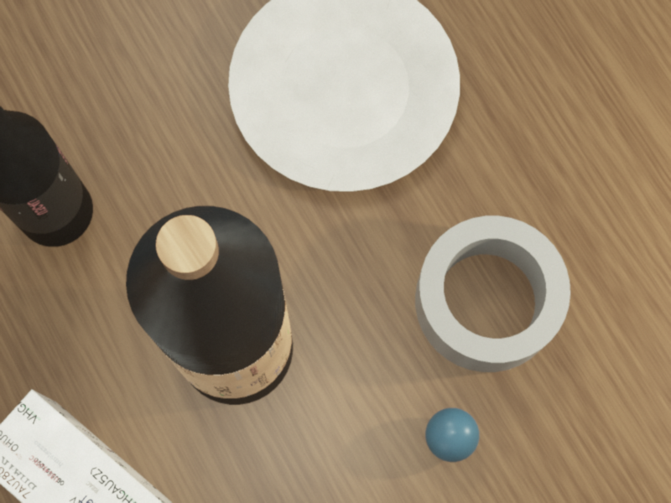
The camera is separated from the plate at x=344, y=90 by 92 cm.
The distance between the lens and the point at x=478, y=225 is 85 cm.
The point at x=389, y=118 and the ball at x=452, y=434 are 26 cm apart.
